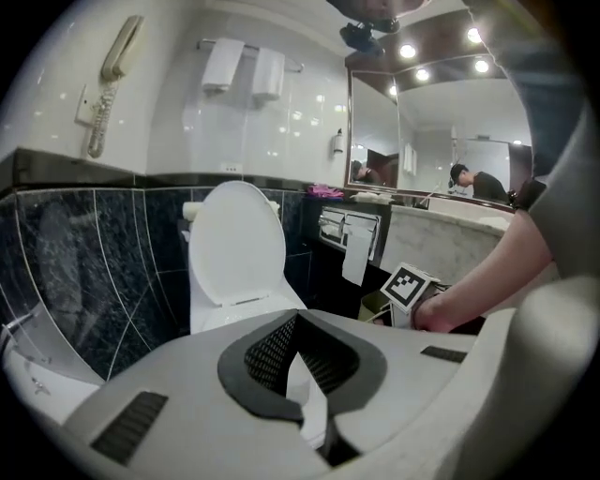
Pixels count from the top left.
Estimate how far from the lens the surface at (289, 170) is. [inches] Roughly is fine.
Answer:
30 inches.
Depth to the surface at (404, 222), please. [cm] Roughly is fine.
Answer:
37 centimetres.
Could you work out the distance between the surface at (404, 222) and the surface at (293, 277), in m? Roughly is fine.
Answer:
0.77 metres.
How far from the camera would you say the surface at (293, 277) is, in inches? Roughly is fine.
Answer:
38 inches.
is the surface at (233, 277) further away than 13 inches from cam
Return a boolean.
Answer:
True
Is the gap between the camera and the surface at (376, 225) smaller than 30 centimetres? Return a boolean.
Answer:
False
